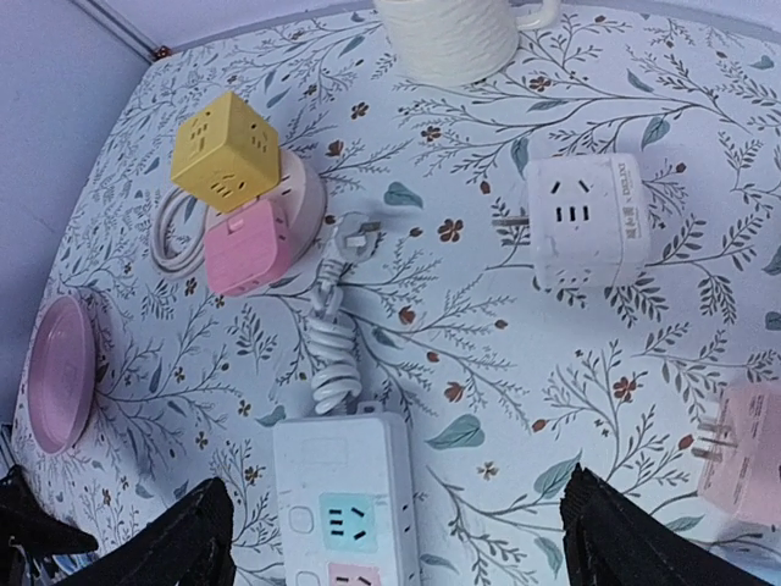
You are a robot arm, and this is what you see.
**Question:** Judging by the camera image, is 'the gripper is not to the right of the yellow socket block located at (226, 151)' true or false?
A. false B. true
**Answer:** A

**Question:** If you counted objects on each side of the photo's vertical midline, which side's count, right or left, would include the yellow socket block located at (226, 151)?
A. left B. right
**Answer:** A

